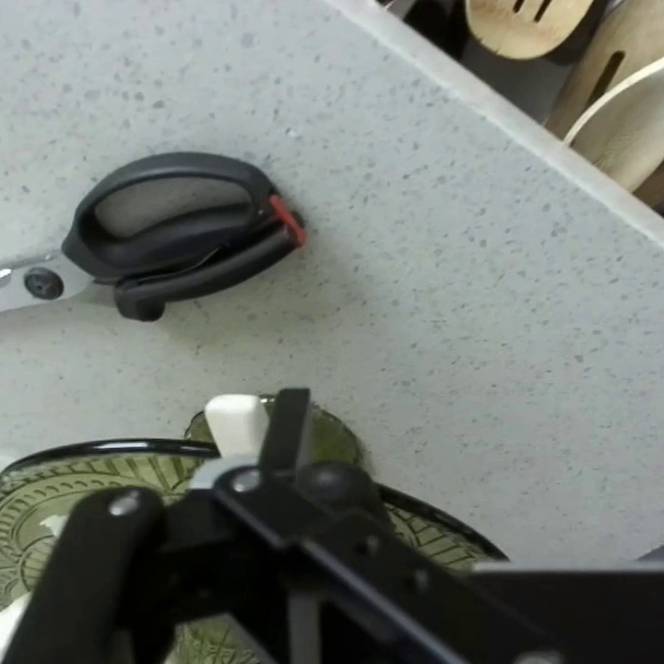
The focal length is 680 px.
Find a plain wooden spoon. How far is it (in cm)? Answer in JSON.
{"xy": [522, 29], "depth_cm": 33.6}
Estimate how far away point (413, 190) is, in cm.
30.6
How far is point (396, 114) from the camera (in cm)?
28.3
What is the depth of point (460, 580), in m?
0.085
